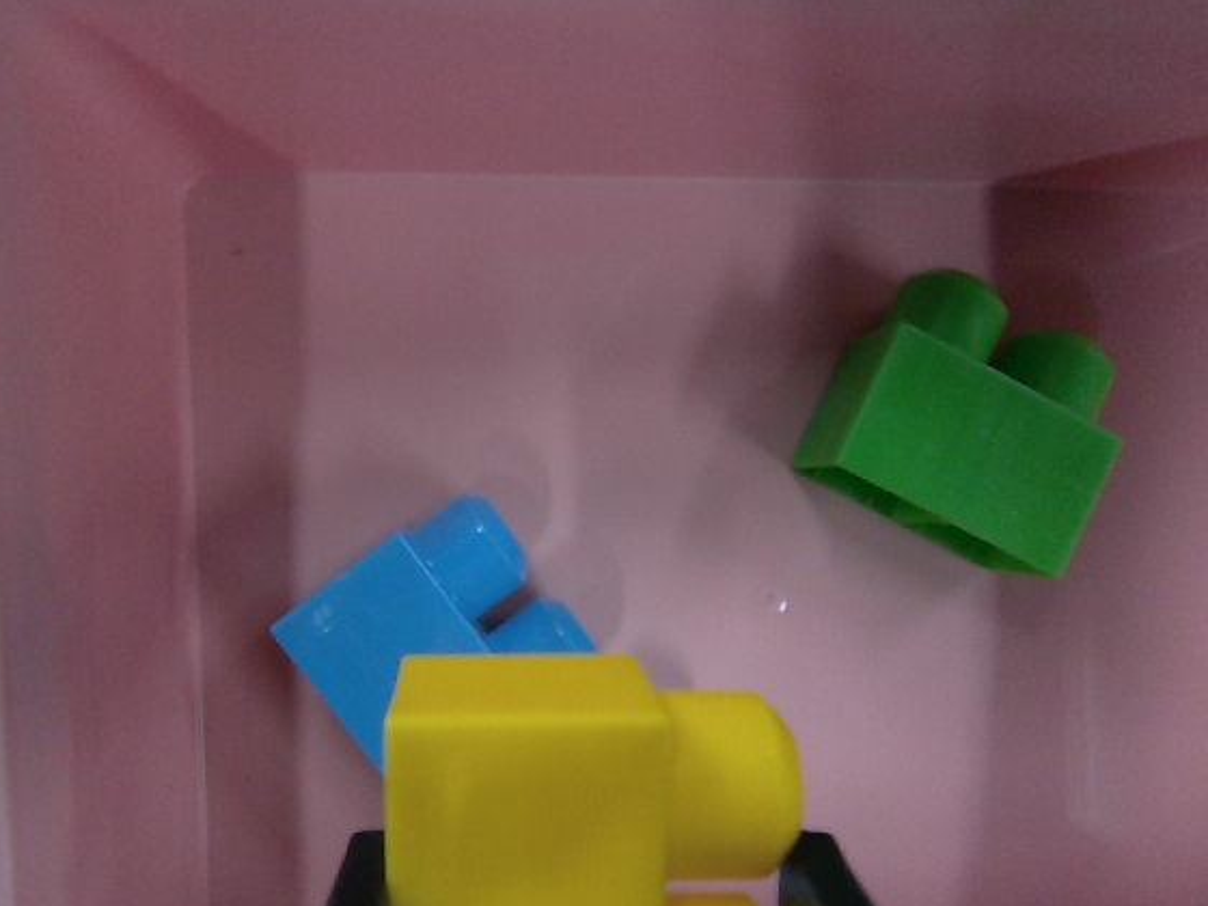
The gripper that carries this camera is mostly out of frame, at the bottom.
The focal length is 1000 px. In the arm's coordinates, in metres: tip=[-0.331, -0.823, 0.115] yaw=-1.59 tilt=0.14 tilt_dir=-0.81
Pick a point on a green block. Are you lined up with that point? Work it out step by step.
Green block: pixel (989, 458)
Where the gripper would land: (601, 874)
Gap right in the picture ≈ 0.110 m
Gap up in the picture ≈ 0.068 m
Picture right, in the arm's axes = (cos(yaw), sin(yaw)) = (cos(-1.59), sin(-1.59)) = (-0.019, -1.000)
Picture up, in the arm's axes = (-sin(yaw), cos(yaw)) = (1.000, -0.019)
Move = gap right × picture right + gap up × picture up = 0.110 × (-0.019, -1.000) + 0.068 × (1.000, -0.019) = (0.066, -0.111) m
New position = tip + move = (-0.331, -0.823) + (0.066, -0.111) = (-0.265, -0.934) m
Length of the move = √(0.066² + (-0.111)²) = 0.129 m
Lined up (within 0.02 m)? 0.129 ≥ 0.02, so no
